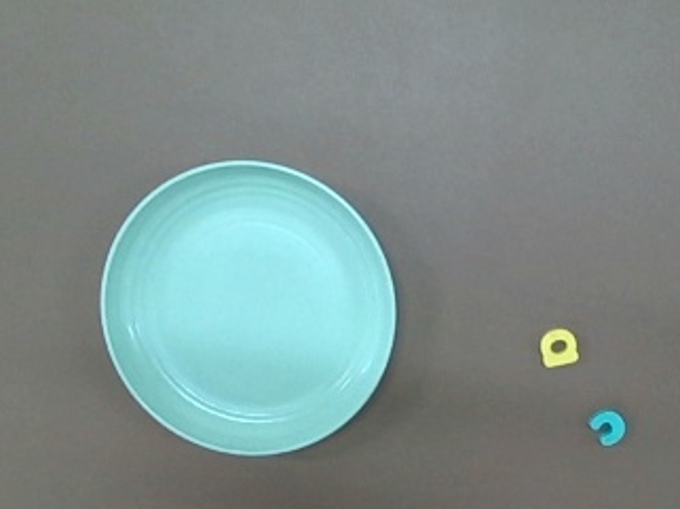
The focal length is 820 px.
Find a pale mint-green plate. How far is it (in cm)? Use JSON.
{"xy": [248, 298], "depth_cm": 56.4}
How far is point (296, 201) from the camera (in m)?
0.54
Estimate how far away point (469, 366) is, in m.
0.58
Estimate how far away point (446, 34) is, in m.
0.53
